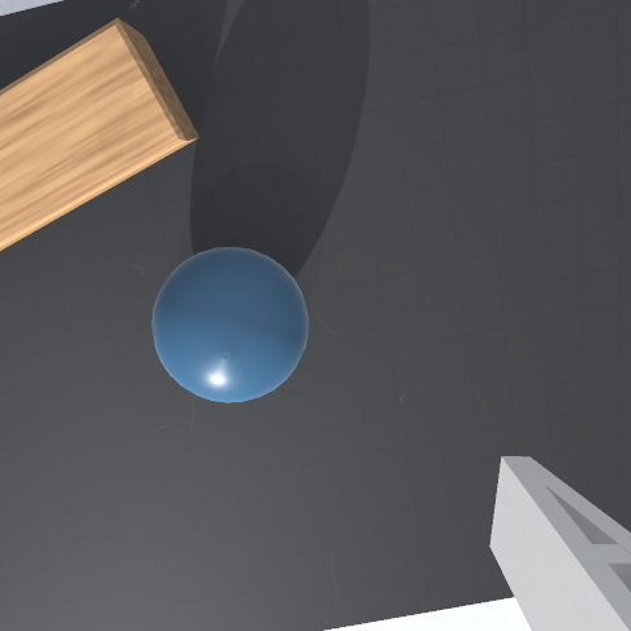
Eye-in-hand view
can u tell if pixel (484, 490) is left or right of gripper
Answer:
Right
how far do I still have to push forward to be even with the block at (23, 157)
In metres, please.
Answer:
0.067 metres
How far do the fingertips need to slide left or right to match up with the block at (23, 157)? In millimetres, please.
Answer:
Left 50 millimetres
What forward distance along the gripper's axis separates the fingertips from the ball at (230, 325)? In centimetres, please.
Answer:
5.8 centimetres
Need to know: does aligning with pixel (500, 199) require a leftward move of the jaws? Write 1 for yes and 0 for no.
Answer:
0
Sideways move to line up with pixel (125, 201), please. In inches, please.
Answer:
Left 1.4 inches
